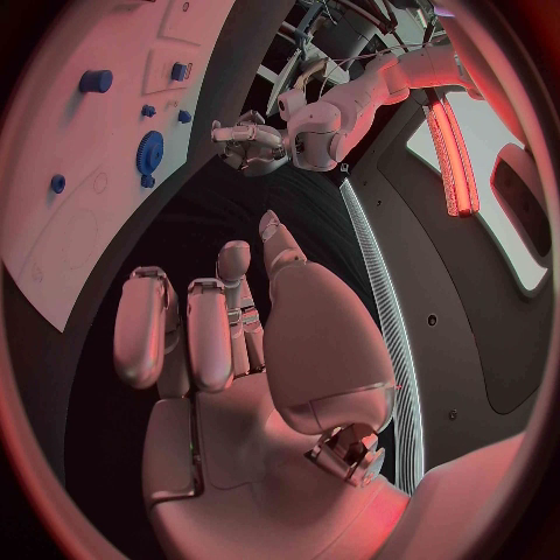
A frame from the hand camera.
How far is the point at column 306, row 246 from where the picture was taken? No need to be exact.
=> 128 cm
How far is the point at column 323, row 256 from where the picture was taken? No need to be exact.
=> 136 cm
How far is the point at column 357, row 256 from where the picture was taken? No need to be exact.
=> 177 cm
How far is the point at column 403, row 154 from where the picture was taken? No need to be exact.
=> 152 cm
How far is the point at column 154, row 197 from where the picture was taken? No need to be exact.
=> 27 cm
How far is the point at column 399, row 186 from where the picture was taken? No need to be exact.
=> 152 cm
